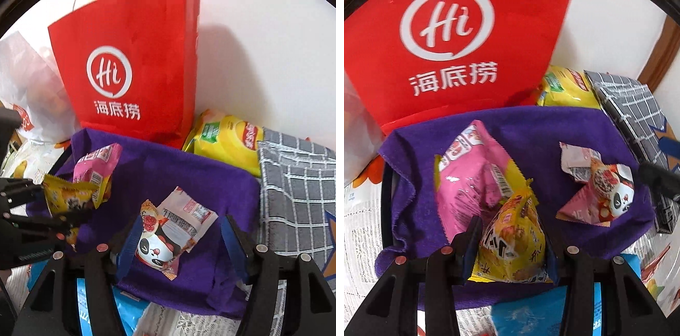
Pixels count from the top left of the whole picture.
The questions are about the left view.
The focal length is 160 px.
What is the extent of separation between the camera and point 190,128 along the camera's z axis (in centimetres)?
28.1

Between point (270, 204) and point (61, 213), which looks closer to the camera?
point (61, 213)

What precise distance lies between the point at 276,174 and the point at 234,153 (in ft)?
0.256

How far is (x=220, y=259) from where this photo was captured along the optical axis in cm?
16.7

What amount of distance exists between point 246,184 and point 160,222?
0.461 feet

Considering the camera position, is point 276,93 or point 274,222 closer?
point 274,222

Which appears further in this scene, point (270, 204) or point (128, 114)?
point (128, 114)

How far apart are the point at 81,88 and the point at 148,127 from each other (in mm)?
143

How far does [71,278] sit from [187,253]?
15.8 centimetres

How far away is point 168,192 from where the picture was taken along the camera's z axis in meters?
0.237

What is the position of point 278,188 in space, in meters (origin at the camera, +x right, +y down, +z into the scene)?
(0.146, 0.025, 0.174)

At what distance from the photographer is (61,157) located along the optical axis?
25.9cm

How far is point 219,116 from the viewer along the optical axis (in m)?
0.276

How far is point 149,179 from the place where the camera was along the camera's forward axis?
254 mm

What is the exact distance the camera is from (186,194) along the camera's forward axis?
0.223m

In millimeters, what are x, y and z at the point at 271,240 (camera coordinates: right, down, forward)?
(118, 83, 142)

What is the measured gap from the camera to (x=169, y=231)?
0.458 ft
